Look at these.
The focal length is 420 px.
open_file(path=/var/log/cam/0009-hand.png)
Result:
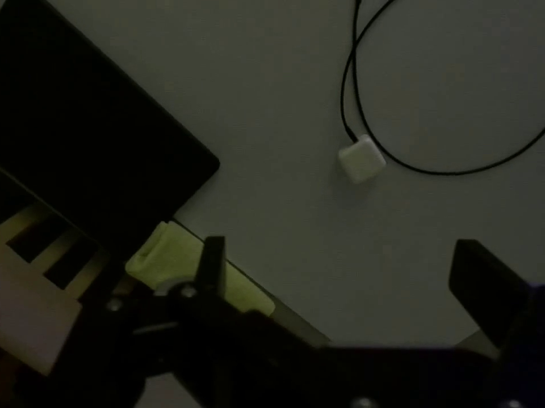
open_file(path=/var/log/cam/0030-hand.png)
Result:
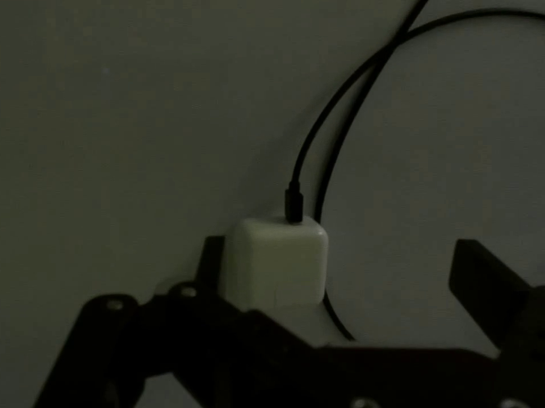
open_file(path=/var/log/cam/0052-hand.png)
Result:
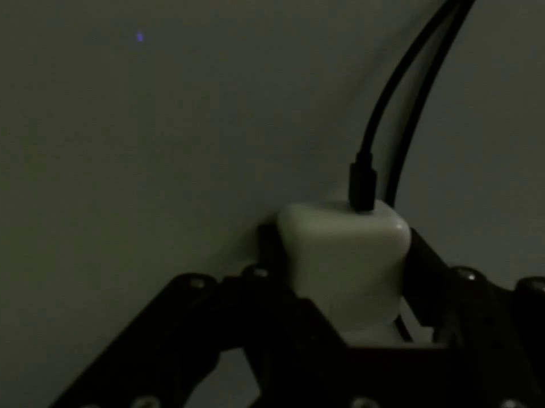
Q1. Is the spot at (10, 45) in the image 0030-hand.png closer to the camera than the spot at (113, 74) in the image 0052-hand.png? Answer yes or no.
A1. No.

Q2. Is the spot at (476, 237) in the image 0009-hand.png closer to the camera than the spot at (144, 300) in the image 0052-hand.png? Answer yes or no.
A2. No.

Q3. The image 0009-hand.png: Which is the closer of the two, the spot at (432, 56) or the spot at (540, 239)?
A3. The spot at (432, 56).

